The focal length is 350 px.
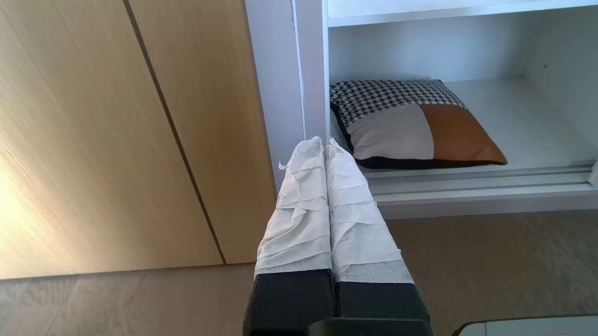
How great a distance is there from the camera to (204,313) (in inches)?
32.67

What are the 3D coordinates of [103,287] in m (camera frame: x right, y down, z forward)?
(-0.506, 0.308, 0.887)

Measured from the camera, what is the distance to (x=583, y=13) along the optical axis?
1.011m

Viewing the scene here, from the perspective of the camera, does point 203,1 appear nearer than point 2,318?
Yes

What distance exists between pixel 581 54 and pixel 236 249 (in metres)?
1.117

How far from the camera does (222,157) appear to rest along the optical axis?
0.663 meters

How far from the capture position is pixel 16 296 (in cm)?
89.0

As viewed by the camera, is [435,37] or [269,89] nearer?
[269,89]

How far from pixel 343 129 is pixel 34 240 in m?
0.866

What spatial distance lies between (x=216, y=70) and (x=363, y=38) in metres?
0.830

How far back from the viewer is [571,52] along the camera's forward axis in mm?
1081

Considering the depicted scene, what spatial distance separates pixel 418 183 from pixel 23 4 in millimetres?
920

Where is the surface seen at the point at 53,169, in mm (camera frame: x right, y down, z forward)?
(-474, 3, 659)

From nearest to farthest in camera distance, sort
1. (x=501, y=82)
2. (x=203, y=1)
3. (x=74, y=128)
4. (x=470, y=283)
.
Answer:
(x=203, y=1) < (x=74, y=128) < (x=470, y=283) < (x=501, y=82)

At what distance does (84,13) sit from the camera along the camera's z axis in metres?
0.472

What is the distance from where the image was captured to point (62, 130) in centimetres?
59.8

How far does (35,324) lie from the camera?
0.830 metres

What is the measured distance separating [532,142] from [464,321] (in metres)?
0.602

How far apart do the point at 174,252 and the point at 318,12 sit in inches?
25.02

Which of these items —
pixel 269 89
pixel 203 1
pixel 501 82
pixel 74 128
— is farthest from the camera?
pixel 501 82

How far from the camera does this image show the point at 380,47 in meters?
1.258

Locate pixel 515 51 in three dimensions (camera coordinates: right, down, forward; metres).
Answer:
(0.769, -0.414, 1.277)
